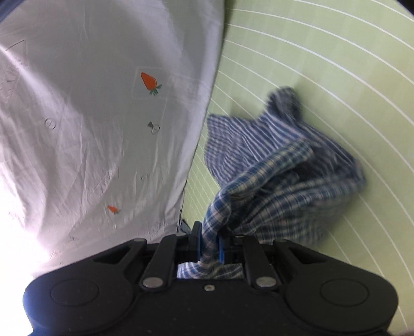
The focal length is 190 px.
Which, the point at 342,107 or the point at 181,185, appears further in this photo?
the point at 181,185

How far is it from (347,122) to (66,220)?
74.4 centimetres

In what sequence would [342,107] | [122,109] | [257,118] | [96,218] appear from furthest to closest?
1. [96,218]
2. [122,109]
3. [257,118]
4. [342,107]

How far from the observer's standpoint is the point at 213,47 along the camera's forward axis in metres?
0.35

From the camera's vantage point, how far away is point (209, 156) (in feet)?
1.40

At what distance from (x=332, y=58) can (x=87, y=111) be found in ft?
1.40

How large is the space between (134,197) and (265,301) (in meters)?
0.65

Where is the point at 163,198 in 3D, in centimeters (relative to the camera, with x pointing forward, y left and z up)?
(74.4, 19.1, -7.1)

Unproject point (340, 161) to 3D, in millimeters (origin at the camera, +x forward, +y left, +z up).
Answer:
(183, -146, 21)

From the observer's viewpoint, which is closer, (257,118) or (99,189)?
(257,118)

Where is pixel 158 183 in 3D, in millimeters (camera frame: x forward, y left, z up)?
(654, 186, -11)

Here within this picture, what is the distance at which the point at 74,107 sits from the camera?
281mm

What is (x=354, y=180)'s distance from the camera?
16.6cm

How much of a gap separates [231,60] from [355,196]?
34.3cm

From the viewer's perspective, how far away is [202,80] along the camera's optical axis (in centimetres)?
42.0

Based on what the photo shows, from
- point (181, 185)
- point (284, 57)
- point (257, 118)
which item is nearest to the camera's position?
point (284, 57)

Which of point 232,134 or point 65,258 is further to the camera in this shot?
point 65,258

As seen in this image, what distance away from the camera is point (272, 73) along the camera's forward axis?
0.27 m

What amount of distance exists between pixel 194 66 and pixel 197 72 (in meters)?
0.02

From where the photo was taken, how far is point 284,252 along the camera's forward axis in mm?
76

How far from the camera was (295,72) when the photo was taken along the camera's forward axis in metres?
0.24

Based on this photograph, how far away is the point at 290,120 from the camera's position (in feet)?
0.78

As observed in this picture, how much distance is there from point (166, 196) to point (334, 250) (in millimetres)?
633
